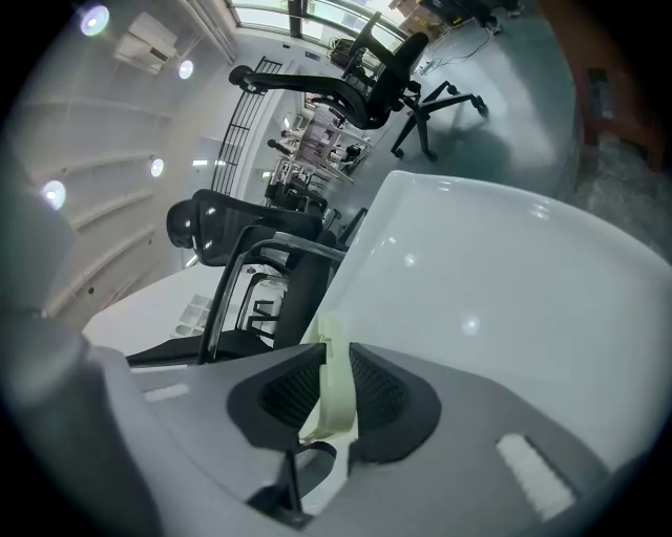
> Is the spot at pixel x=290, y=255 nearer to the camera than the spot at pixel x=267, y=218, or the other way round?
the spot at pixel x=267, y=218
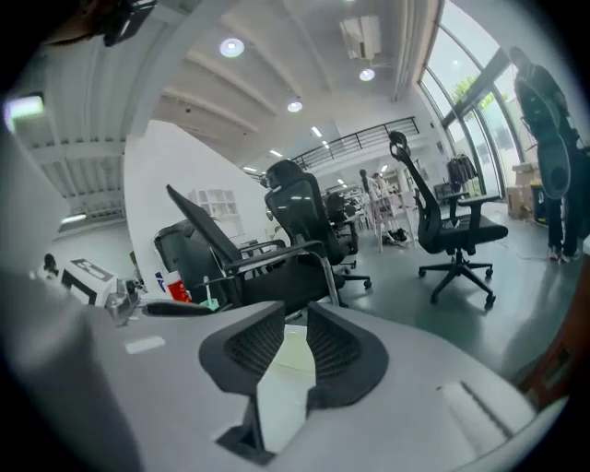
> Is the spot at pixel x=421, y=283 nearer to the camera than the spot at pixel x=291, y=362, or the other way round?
the spot at pixel x=291, y=362
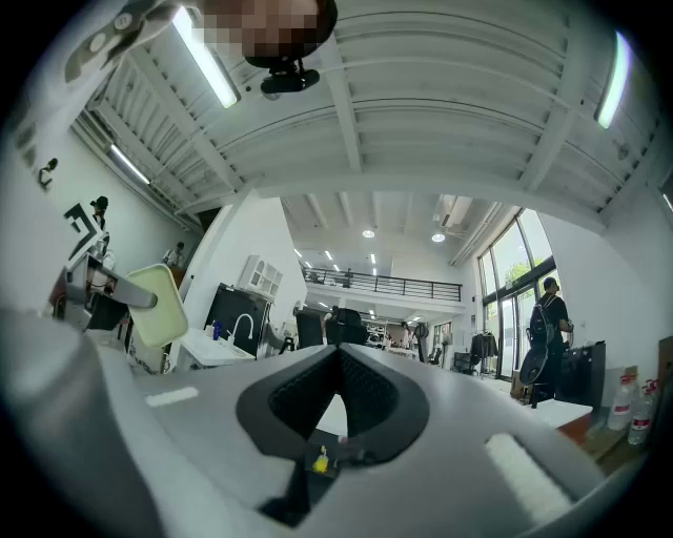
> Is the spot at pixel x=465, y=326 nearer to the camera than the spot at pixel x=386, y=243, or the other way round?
the spot at pixel x=465, y=326
